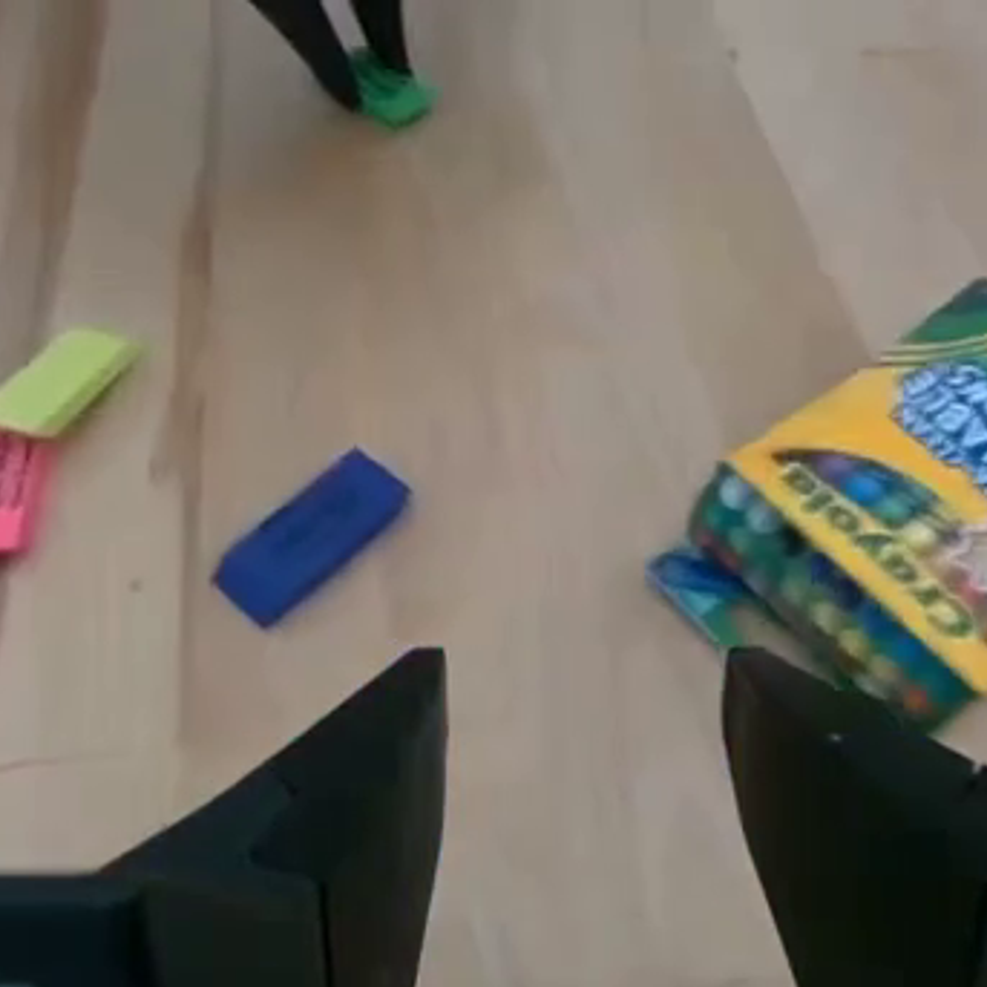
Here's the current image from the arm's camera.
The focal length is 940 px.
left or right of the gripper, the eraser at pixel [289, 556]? Left, that's it.
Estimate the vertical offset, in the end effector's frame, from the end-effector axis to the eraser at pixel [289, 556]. Move the gripper 1.3 in down.
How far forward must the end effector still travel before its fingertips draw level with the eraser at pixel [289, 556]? Estimated 4.5 in.
